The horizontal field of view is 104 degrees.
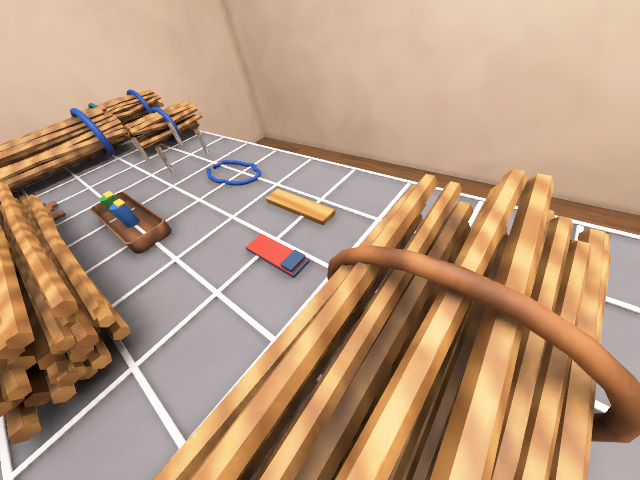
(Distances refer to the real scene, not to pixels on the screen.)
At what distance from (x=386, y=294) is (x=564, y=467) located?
9.7 cm

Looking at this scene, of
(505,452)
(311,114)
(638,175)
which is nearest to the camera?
(505,452)

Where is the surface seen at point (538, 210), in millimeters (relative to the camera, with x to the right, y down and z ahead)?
(140, -19, 160)

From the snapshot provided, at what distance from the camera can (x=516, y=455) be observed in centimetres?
10.3

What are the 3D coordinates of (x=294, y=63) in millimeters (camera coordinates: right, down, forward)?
(-186, -1289, 1823)

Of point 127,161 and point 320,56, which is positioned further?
point 320,56

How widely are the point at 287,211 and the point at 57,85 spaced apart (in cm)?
191.5

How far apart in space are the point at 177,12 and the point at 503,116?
213.9 cm

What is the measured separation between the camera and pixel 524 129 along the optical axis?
49.19 inches

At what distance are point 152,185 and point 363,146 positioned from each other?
1.660 m

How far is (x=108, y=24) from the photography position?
57.38 inches

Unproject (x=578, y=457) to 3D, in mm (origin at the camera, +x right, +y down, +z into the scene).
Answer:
(107, 90, 103)

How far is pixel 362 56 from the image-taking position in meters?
1.504

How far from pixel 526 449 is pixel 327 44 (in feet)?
6.543

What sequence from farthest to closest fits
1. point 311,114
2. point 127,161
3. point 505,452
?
1. point 311,114
2. point 127,161
3. point 505,452

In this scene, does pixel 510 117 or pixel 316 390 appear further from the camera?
pixel 510 117

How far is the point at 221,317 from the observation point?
0.270m

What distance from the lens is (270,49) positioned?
73.79 inches

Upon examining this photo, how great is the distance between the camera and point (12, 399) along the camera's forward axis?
18.1 cm

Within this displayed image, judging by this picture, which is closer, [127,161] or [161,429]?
[161,429]

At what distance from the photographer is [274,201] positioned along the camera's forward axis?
15.48 inches

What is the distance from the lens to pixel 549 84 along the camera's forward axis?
1099 mm

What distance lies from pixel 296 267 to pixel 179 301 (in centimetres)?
14.4
